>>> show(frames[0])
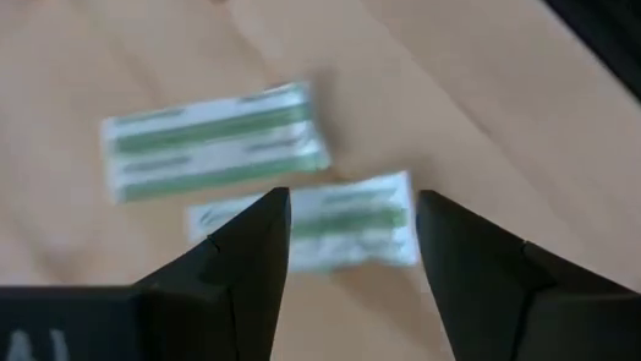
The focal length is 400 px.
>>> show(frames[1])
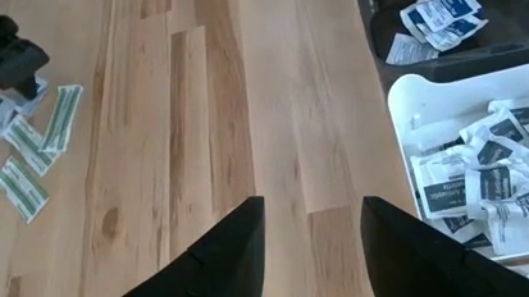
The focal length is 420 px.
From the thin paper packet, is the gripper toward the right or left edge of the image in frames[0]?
right
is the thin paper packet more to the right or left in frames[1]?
right
